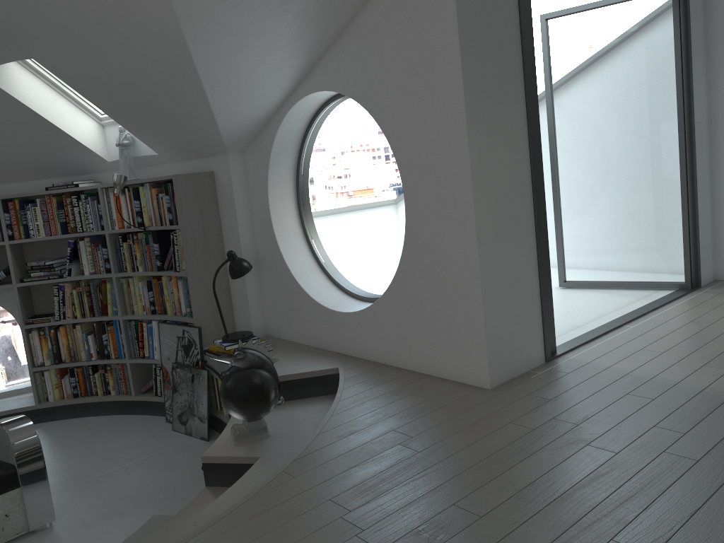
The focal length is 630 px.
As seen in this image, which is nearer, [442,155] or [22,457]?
[442,155]

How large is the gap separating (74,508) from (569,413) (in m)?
3.14

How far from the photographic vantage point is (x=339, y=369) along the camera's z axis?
13.1 feet

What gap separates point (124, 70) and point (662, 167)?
2469cm

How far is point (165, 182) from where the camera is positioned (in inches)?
196

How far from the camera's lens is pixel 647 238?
24.9m

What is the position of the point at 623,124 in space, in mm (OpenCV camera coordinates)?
(10410, -5097, 24972)

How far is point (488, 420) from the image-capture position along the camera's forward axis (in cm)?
297

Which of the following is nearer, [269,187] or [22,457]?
[22,457]

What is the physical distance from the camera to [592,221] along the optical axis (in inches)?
1010

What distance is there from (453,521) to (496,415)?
3.02 feet

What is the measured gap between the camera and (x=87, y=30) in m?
3.56

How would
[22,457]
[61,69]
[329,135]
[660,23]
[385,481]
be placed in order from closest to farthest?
[385,481] < [22,457] < [61,69] < [660,23] < [329,135]

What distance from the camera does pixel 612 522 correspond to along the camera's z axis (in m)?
2.06

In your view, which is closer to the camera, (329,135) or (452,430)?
(452,430)

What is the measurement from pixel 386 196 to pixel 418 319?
96.3 ft

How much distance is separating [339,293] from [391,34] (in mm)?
1915

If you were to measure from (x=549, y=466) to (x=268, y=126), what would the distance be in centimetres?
308

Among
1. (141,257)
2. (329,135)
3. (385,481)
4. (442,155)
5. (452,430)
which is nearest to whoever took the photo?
(385,481)

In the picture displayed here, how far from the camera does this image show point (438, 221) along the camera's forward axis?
3.44m

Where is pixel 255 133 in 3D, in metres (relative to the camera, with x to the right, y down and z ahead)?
(-0.79, -0.88, 4.65)

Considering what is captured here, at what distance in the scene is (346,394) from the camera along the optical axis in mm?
3535

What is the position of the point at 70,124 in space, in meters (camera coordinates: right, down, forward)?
(-2.40, -1.05, 5.17)
